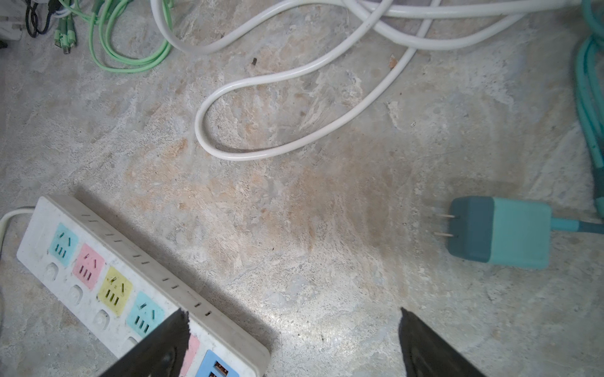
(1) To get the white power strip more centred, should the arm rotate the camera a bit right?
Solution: no
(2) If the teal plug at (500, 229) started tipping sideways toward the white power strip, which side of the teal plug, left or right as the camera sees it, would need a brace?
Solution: left
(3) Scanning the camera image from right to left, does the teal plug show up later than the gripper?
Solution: no
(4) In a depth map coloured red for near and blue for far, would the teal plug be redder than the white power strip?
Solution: yes
